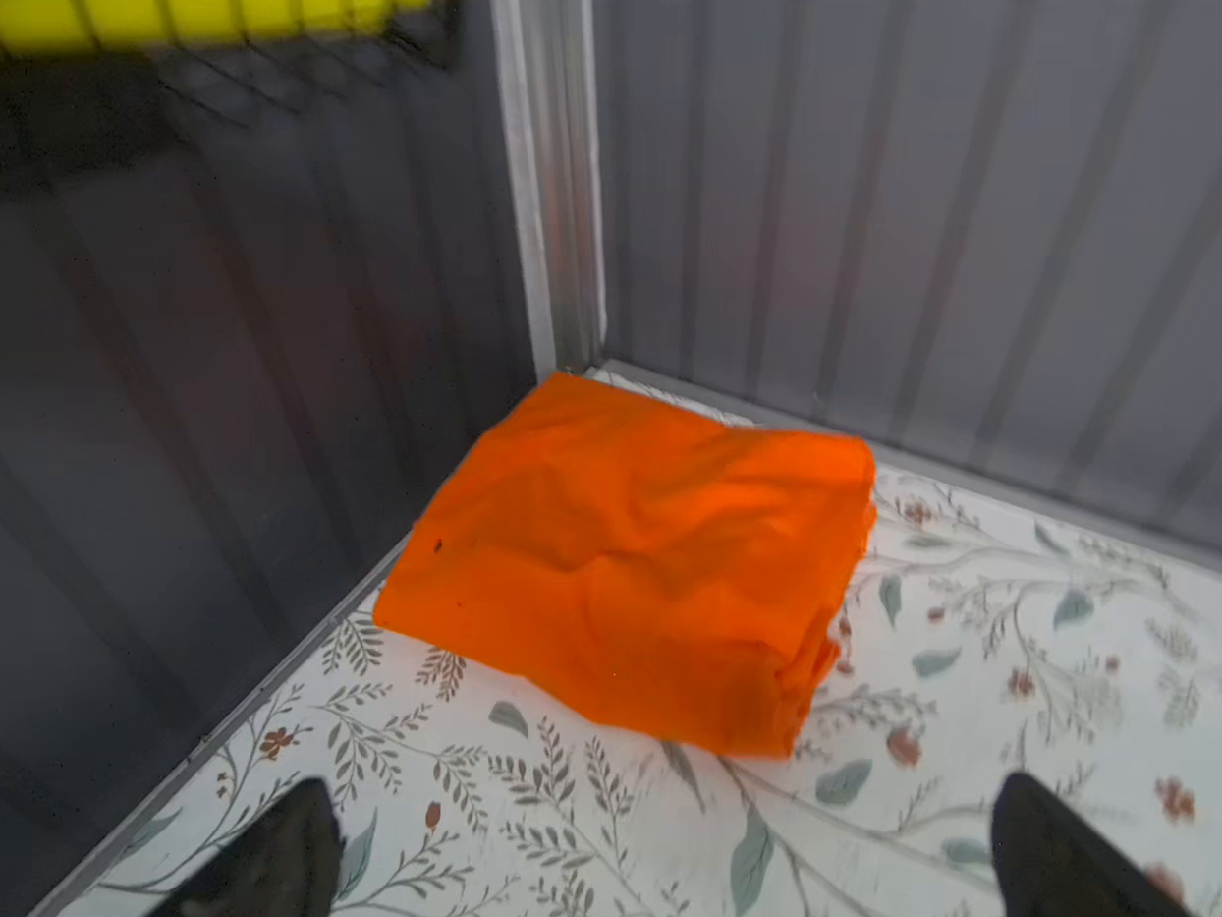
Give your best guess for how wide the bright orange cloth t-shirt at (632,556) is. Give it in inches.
8.9 inches
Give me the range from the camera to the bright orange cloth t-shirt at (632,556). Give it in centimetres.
34.3 centimetres
